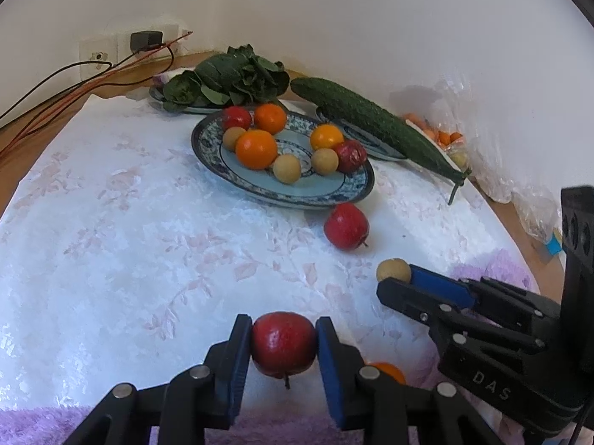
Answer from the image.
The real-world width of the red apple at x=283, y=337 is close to 3.0 cm.
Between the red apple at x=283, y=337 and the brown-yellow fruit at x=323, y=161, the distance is 16.9 cm.
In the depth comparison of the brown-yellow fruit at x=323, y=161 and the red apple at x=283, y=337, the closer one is the red apple.
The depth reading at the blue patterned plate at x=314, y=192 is 21.3 cm.
